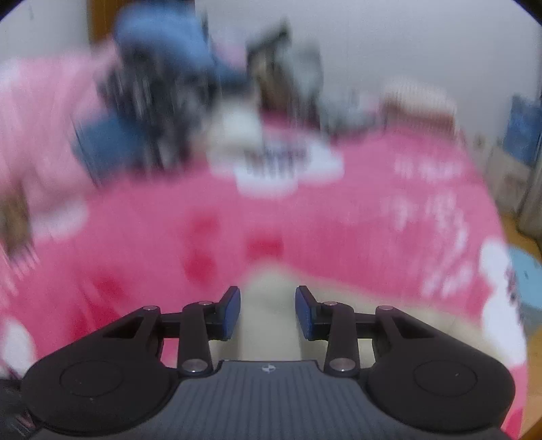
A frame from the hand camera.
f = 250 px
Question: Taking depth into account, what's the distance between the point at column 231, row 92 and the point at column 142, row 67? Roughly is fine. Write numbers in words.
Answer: Twenty-one centimetres

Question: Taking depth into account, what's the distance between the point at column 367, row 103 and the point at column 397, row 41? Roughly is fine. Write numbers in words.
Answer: Eighty-one centimetres

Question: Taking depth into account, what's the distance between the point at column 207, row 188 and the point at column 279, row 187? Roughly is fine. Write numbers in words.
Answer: Twelve centimetres

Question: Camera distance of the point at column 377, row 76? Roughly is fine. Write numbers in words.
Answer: One hundred twenty-nine centimetres

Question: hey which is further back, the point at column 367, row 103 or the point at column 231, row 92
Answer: The point at column 367, row 103

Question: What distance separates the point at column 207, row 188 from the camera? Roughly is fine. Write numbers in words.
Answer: Forty-one centimetres

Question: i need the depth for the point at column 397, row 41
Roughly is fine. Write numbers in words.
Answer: One hundred seven centimetres

